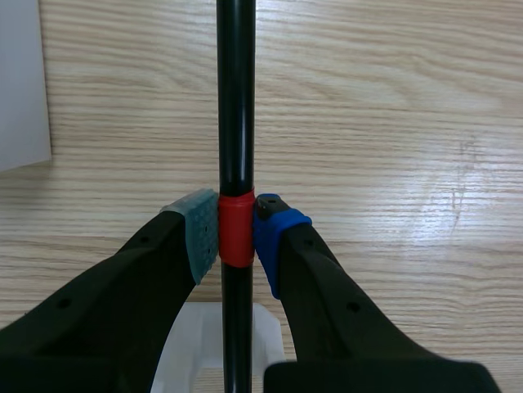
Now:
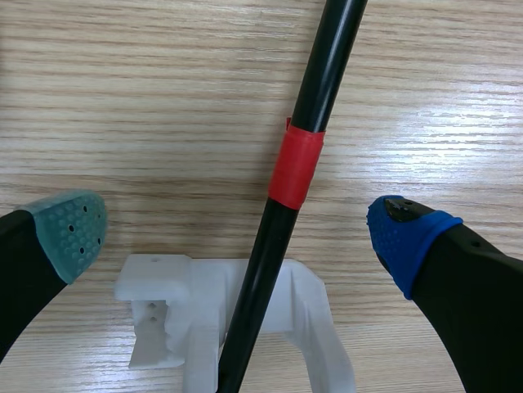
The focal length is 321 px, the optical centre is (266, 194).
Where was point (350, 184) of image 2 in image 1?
hidden
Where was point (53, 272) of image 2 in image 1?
on the gripper
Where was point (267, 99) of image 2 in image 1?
hidden
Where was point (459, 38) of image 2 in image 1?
[365, 140]
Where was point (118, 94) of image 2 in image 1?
[127, 181]
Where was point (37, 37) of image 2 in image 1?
[78, 145]
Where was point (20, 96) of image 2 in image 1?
[61, 182]
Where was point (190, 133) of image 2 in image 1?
hidden
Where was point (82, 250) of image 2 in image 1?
on the gripper
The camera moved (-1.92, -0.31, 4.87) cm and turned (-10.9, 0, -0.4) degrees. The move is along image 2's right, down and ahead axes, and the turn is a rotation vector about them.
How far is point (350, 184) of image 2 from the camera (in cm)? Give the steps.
Match in image 1: hidden, so can't triangulate
Depth by eye ≈ 14.5 cm
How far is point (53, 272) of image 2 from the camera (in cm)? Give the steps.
Match in image 1: it moves with the camera, so can't triangulate
Depth by eye ≈ 8.9 cm
